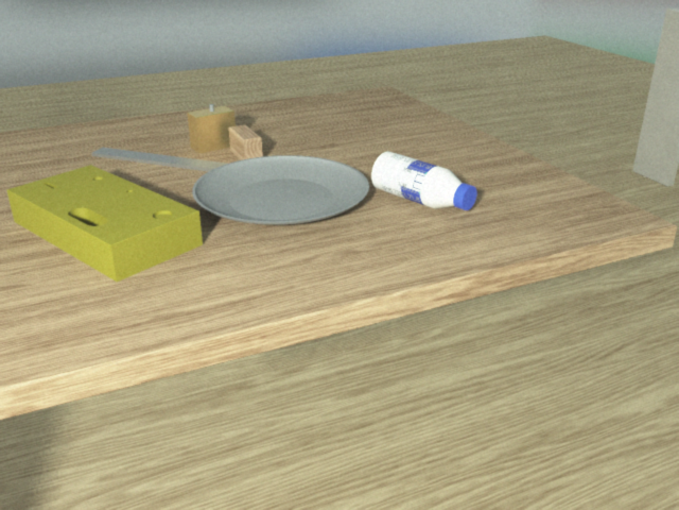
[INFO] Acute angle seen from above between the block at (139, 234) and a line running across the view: 41°
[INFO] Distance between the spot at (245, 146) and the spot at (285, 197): 14 cm
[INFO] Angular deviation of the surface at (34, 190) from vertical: 90°
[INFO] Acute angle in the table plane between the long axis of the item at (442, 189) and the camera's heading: 46°
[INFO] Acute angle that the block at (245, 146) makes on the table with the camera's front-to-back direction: 26°
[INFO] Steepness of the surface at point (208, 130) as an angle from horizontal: 90°
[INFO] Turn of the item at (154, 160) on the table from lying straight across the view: 19°
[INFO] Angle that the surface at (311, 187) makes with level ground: 1°
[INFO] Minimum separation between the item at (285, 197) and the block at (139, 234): 4 cm
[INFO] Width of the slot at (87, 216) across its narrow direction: 2 cm
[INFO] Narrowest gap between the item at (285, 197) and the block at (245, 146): 3 cm
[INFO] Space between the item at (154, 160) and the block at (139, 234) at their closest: 12 cm
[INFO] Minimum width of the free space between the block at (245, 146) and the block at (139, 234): 20 cm
